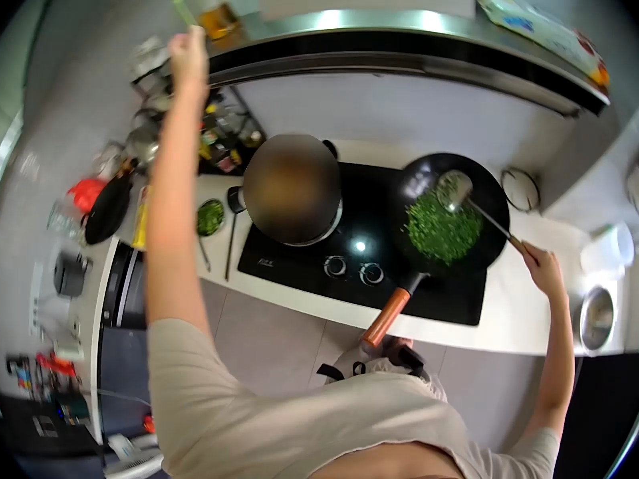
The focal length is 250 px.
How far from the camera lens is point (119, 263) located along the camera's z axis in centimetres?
110.3

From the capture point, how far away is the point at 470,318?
0.542m

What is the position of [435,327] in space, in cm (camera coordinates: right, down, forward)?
(30.6, 23.4, 57.0)

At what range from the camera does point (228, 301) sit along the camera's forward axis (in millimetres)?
1592

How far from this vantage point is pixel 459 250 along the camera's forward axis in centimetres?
54.1

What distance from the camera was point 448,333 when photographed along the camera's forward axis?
0.552 m

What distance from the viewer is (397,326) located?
0.596 m

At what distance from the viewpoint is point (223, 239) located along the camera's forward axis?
2.664 ft

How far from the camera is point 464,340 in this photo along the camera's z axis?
53.0 centimetres

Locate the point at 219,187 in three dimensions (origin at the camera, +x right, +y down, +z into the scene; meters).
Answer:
(-0.404, -0.211, 0.918)

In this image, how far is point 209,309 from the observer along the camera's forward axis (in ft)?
4.832

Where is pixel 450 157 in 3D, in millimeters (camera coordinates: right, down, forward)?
(322, -203, 521)
